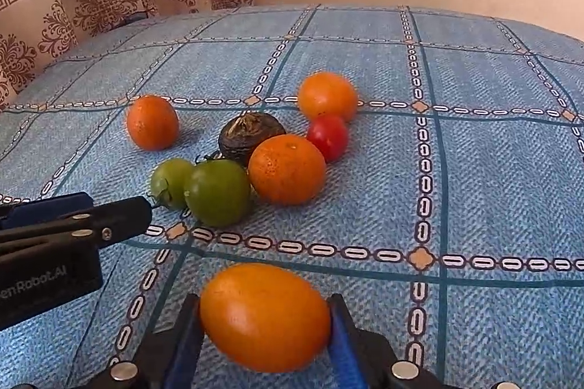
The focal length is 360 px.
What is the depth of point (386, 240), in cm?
16.5
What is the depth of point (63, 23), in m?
0.454
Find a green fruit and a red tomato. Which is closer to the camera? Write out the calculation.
Green fruit: at (218, 184), depth ≈ 17.2 cm
Red tomato: at (328, 132), depth ≈ 19.7 cm
Depths: 17.2 < 19.7
Closer: green fruit
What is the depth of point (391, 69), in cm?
26.5
